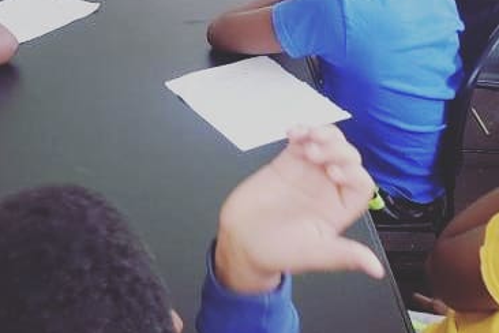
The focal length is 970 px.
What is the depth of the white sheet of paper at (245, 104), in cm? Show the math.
Edge pixels: (166, 82), (348, 116)
Physical size ≈ 27.8 cm
Size in the image = √((348 - 166)² + (116 - 82)²) = 185 px
Distance = focal length · physical size / size in the image = 970 · 27.8 / 185 = 145.8 cm
